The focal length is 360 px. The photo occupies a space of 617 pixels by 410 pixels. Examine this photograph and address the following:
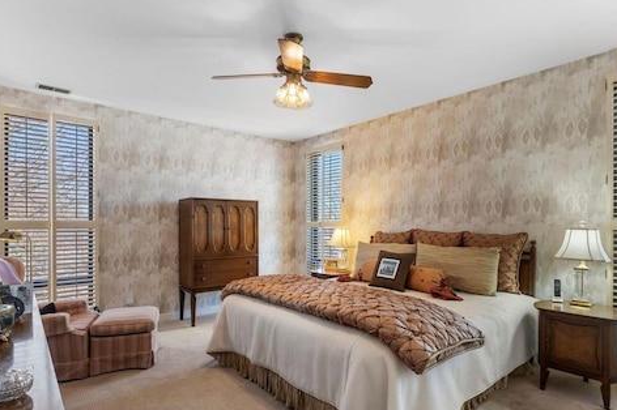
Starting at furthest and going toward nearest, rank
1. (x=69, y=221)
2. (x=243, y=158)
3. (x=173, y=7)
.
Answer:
(x=243, y=158) > (x=69, y=221) > (x=173, y=7)

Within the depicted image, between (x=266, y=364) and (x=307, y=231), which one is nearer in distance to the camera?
(x=266, y=364)

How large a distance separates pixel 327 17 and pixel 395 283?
2.27 m

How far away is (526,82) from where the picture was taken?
346 centimetres

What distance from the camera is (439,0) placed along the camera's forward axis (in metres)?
2.38

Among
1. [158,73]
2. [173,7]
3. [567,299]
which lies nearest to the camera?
[173,7]

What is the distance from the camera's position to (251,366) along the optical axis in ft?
9.82

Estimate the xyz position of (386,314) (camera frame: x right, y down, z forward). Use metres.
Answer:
(0.47, 0.66, 2.13)

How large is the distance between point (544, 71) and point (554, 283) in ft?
6.43

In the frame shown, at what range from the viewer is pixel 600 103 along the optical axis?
2984 millimetres

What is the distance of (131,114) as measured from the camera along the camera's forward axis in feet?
15.8

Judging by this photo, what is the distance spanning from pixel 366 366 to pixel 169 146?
4.20 metres

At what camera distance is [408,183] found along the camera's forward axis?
4.48 metres

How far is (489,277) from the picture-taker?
305 cm

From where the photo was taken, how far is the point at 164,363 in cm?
340

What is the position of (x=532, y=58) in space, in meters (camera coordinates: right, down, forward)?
(1.94, -1.26, 3.12)

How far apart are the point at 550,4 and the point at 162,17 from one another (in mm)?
2610

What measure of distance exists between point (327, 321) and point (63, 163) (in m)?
3.73

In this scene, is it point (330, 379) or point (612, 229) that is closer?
point (330, 379)

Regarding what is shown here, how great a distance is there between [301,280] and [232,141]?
9.84 feet

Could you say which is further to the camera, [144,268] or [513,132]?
[144,268]

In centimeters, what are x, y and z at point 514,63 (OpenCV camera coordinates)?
(184, -125, 322)

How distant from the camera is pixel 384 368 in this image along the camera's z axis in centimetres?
182
